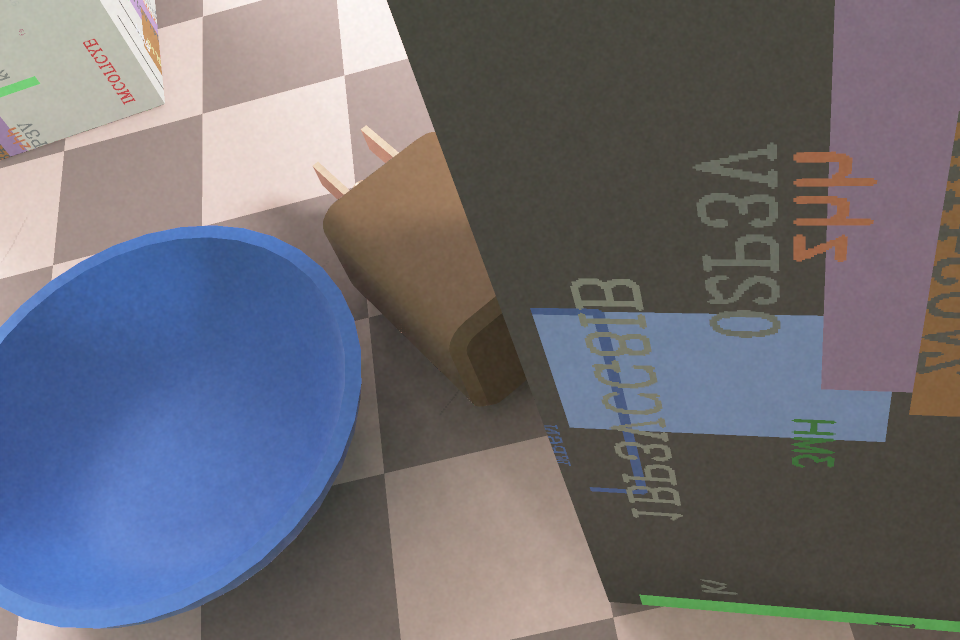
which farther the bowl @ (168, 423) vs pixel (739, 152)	The bowl @ (168, 423).
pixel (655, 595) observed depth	19.0 cm.
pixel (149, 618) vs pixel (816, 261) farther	Pixel (149, 618).
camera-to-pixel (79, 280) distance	23.4 cm.
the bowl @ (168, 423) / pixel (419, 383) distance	5.1 cm.
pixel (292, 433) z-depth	22.5 cm.
